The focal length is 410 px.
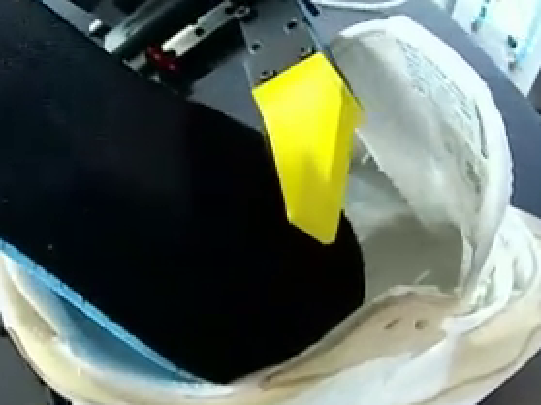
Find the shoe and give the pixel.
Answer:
[431,291]

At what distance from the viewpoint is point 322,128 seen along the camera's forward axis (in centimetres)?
9.9

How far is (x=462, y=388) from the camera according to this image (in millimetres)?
157

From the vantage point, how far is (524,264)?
0.149m

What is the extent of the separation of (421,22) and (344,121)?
0.534 metres

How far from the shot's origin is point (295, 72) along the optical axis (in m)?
0.104

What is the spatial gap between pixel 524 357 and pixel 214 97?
0.962 ft

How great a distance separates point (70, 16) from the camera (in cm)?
45.5

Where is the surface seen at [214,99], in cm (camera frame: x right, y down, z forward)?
(-4.5, -8.7, 33.6)

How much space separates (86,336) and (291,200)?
0.214 feet

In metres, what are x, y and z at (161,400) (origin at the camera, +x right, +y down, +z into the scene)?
(-0.030, 0.057, 0.106)

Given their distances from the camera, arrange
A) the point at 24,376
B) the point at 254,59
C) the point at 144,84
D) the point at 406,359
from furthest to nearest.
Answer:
the point at 24,376, the point at 406,359, the point at 254,59, the point at 144,84

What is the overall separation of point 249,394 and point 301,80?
87 mm

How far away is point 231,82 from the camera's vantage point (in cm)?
35.8

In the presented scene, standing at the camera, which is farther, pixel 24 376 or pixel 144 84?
pixel 24 376

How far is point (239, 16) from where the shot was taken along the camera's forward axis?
12.0 centimetres

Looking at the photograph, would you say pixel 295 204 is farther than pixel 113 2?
No

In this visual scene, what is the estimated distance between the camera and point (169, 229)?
81 millimetres
